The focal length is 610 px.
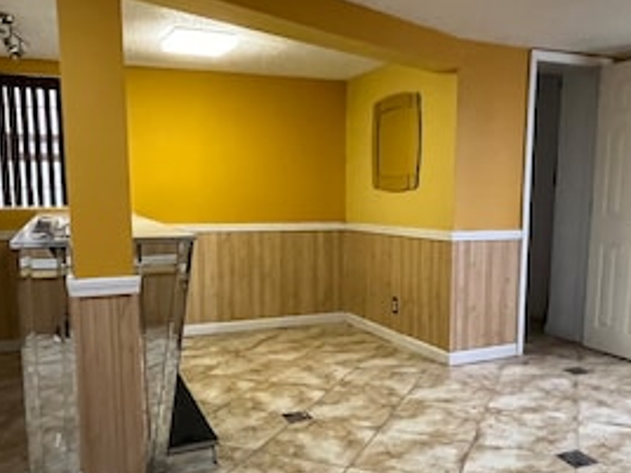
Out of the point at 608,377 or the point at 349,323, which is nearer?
the point at 608,377

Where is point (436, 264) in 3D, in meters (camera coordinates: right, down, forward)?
(0.88, 0.22, 4.36)

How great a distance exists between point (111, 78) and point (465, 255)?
2.75 m

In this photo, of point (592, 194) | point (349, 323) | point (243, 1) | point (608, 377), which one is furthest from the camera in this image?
point (349, 323)

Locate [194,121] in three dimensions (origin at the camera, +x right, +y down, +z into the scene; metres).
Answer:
(-0.99, -0.93, 5.11)

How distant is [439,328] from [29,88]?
3612 millimetres

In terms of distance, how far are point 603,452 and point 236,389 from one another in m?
2.10

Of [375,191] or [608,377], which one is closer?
[608,377]

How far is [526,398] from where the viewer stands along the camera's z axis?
140 inches

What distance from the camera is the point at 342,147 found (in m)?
5.64

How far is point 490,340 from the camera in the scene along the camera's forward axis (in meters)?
4.38

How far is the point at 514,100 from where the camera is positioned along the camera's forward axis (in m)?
4.33

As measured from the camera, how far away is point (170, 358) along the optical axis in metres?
2.63

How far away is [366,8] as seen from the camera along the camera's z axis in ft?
11.0

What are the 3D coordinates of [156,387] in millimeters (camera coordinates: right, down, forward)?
(-678, 655, 2580)

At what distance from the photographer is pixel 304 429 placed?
310 centimetres

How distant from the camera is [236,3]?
2687 mm

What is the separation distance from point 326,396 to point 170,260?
1.56 meters

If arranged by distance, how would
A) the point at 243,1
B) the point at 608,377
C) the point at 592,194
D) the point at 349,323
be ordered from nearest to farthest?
1. the point at 243,1
2. the point at 608,377
3. the point at 592,194
4. the point at 349,323

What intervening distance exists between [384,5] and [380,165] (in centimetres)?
194

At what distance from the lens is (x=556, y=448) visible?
286 cm

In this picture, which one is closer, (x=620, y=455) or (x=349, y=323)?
(x=620, y=455)

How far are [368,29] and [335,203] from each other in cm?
239
